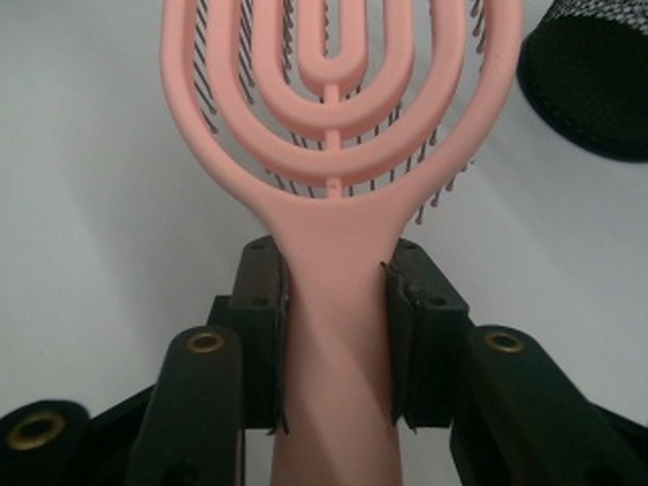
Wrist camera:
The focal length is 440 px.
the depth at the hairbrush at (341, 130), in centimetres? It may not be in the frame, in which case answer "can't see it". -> about 7.6 cm
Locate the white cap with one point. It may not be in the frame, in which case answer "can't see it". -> can't see it
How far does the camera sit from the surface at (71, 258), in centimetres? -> about 13.7 cm
